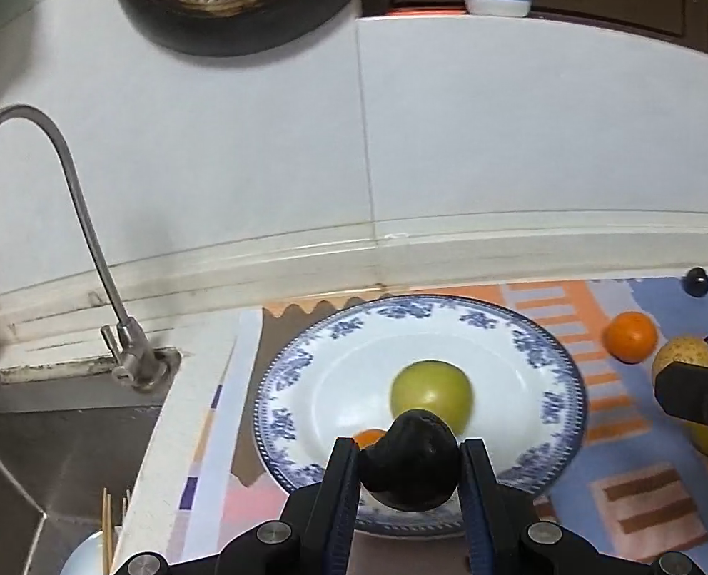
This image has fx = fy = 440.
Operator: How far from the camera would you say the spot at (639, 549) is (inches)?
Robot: ~6.2 inches
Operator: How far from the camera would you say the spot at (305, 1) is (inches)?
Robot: ~10.8 inches
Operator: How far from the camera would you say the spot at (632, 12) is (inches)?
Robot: ~13.1 inches
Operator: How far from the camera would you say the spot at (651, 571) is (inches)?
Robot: ~2.0 inches
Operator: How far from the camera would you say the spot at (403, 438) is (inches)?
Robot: ~4.2 inches
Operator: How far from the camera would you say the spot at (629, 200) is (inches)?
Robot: ~14.9 inches
